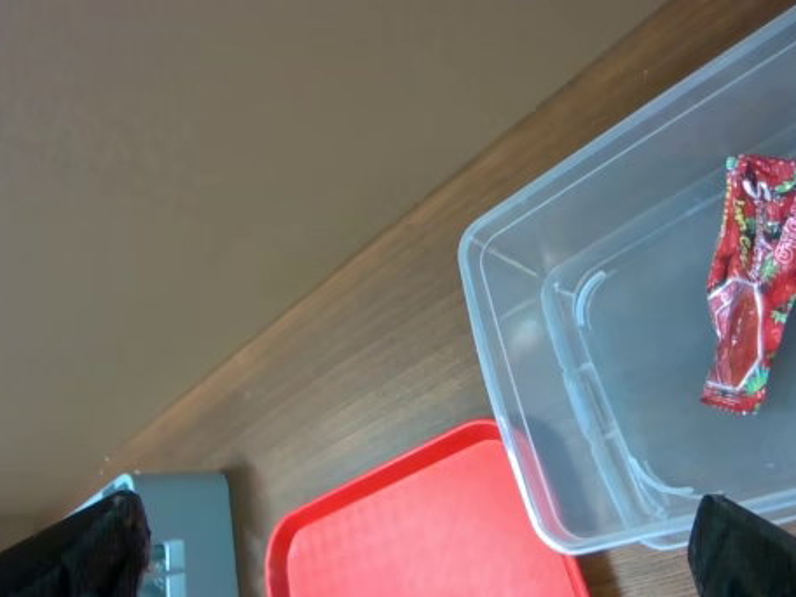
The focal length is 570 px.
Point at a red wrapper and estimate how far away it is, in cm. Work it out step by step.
Position in the image: (779, 189)
Edges: (744, 413), (788, 162)
Span in the image = √((788 - 744)² + (413 - 162)²) = 255 px
Physical span ≈ 13.4 cm
Depth = focal length × physical span / span in the image = 570 × 13.4 / 255 = 30.0 cm
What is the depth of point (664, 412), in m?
0.332
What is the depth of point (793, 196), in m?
0.293
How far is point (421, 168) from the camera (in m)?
0.476
